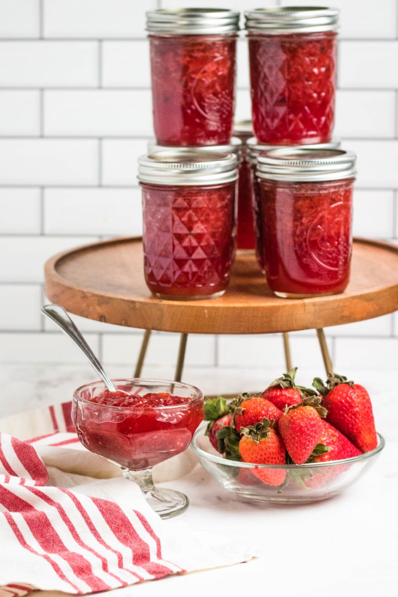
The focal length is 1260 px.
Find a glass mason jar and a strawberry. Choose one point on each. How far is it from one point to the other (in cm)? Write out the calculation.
Glass mason jar: at (188, 222), depth: about 88.2 cm
Strawberry: at (349, 410), depth: about 86.0 cm
Difference across the image: about 16.9 cm
Depth difference = 88.2 - 86.0 = 2.2 cm
Total distance = sqrt(difference across the image^2 + depth difference^2) = sqrt(16.9^2 + 2.2^2) = 17.0 cm
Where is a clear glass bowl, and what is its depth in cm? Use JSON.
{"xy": [295, 474], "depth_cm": 83.7}
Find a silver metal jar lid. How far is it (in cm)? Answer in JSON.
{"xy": [306, 164], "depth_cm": 88.1}
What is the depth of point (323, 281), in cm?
89.9
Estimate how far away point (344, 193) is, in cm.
89.4
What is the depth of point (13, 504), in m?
0.829
